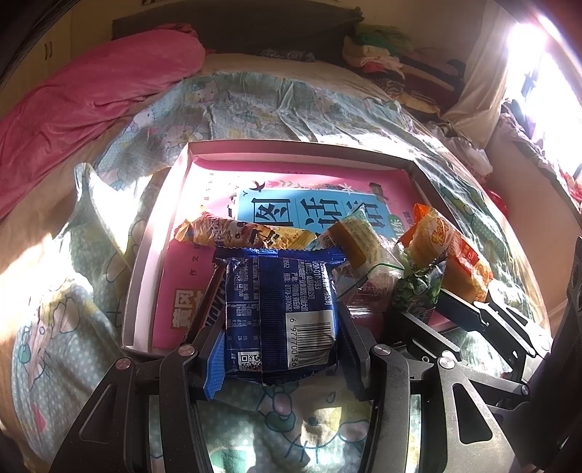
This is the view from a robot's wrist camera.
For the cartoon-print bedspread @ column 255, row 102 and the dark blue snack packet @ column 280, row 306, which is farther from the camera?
the cartoon-print bedspread
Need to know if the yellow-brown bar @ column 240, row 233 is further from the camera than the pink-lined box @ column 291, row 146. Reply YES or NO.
NO
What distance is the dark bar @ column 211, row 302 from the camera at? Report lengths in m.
0.135 m
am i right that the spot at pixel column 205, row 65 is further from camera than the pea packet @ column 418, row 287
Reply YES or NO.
YES
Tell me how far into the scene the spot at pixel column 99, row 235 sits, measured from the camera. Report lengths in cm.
16.9 cm
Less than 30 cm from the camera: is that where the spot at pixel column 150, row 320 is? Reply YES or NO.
YES
